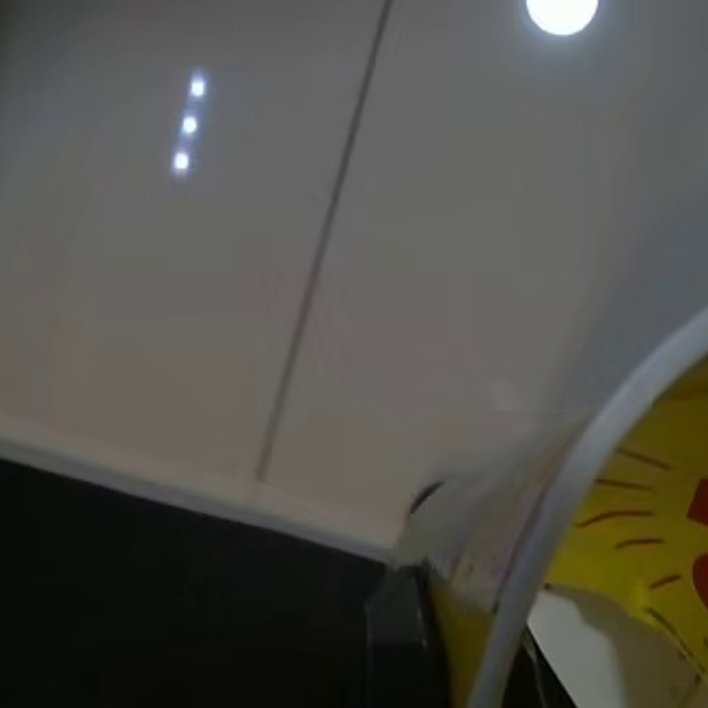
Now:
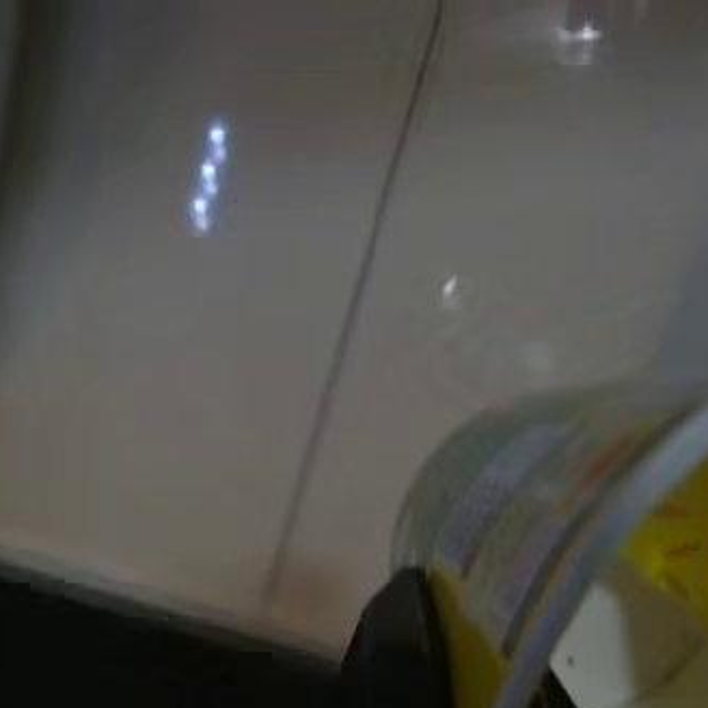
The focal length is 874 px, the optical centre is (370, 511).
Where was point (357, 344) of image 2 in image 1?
[349, 199]
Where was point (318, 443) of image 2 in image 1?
[311, 304]
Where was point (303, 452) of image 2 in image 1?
[295, 313]
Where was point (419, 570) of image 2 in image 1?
on the gripper
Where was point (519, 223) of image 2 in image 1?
[513, 70]
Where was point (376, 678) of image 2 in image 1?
on the gripper
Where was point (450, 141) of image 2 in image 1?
out of view
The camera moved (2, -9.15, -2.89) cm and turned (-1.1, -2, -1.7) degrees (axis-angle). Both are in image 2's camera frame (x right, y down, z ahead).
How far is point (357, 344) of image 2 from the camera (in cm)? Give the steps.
Same point in image 1: (349, 199)
Lens distortion: small
With the camera's turn undone = (349, 199) rotated by (1.1, 2, 1.7) degrees = (389, 180)
Disparity in y = 180 − 344 = -164 px
Pixels from centre = 180 − 511 = -331 px
Depth = (focal length × move down − pixels from centre × move ahead) ÷ disparity = (874 × (-9.15) − (-331) × (-2.89)) ÷ (-164) = (-7997.1 − 956.59) ÷ (-164) = -8953.69 ÷ (-164) = 54.6 cm
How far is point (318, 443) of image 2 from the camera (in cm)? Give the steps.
Same point in image 1: (311, 304)
Lens distortion: small
With the camera's turn undone = (311, 304) rotated by (1.1, 2, 1.7) degrees = (348, 285)
Disparity in y = 285 − 443 = -158 px
Pixels from centre = 285 − 511 = -226 px
Depth = (focal length × move down − pixels from centre × move ahead) ÷ disparity = (874 × (-9.15) − (-226) × (-2.89)) ÷ (-158) = (-7997.1 − 653.14) ÷ (-158) = -8650.24 ÷ (-158) = 54.7 cm
